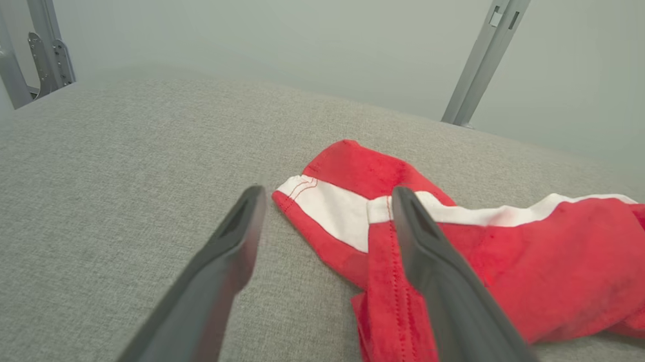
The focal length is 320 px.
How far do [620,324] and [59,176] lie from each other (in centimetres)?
39.9

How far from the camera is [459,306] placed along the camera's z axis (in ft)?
0.217

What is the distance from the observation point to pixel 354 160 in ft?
0.810

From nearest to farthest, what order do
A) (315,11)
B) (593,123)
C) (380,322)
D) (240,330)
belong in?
(380,322) < (240,330) < (315,11) < (593,123)

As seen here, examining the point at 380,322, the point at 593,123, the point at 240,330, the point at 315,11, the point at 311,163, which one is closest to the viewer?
the point at 380,322

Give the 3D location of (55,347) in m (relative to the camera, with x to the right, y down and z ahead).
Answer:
(-0.134, 0.084, 0.149)

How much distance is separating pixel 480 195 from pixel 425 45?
503mm

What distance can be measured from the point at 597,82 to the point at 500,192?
623mm

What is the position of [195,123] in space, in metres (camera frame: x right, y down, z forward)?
(-0.128, -0.058, 0.314)

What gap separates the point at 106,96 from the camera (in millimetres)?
340

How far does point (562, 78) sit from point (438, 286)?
839 mm

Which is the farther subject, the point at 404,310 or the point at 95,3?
the point at 95,3

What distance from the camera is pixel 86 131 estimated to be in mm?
281

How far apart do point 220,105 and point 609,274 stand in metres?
0.362

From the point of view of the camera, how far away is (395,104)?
767mm

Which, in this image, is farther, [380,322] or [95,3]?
[95,3]

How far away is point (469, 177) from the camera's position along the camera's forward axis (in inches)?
12.57

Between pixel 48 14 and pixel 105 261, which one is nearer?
pixel 105 261

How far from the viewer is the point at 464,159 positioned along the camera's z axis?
1.145ft

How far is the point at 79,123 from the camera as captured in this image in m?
0.290

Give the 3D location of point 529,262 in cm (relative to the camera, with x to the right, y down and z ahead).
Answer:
(11.2, 4.4, 16.7)

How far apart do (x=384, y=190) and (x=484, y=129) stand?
2.194 ft

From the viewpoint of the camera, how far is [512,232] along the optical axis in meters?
0.183
